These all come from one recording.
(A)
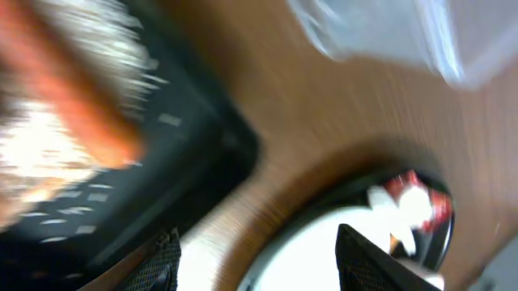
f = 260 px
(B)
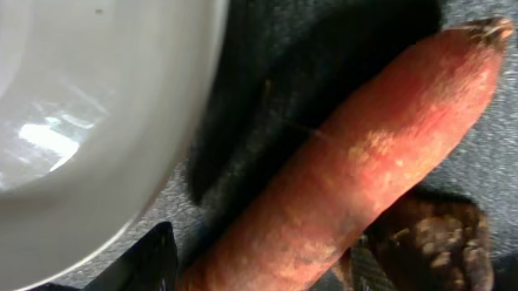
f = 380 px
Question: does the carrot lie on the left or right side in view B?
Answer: right

